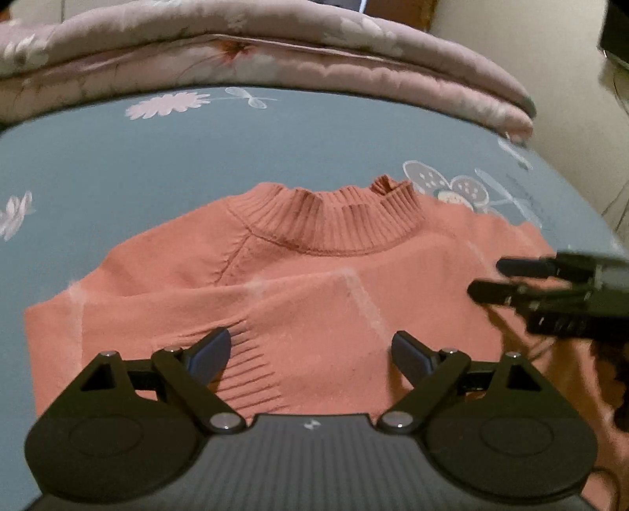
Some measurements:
Prompt: How far is the blue-grey sheet seen at (117, 165) to the pink quilt seen at (274, 59) (inches)?
Response: around 14.6 inches

Prompt: The blue-grey sheet seen at (117, 165) is it farther from camera than the salmon sweater seen at (315, 283)? True or false?
Response: true

Prompt: Find the distance between the ribbed cuff seen at (251, 373) and the camera. Answer in inches.
Response: around 5.0 inches

Prompt: How far apart are the ribbed cuff seen at (251, 373) and the salmon sweater seen at (315, 283) in real space, point to point (inches)?
Response: around 2.5 inches

